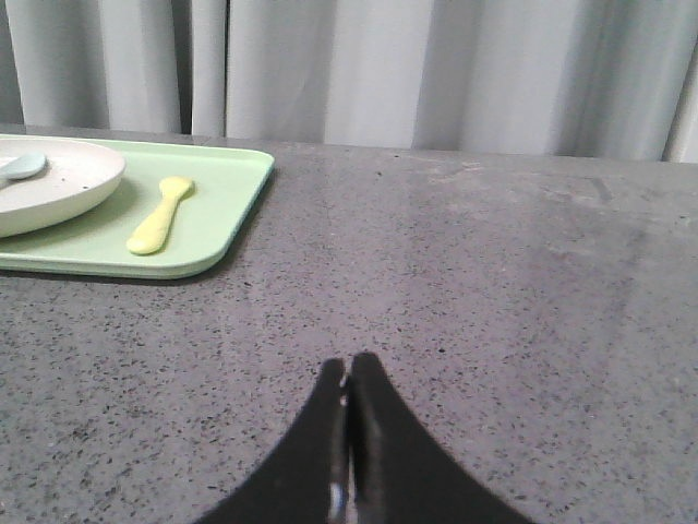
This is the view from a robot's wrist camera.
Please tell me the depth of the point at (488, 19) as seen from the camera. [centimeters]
Roughly 59.0cm from the viewpoint.
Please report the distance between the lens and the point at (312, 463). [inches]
About 2.9in.
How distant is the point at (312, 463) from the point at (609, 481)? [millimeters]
Roughly 177mm in a straight line.
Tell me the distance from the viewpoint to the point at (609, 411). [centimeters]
I'd say 24.0cm.
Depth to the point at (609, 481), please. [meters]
I'd estimate 0.204m.
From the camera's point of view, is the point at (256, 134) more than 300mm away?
yep
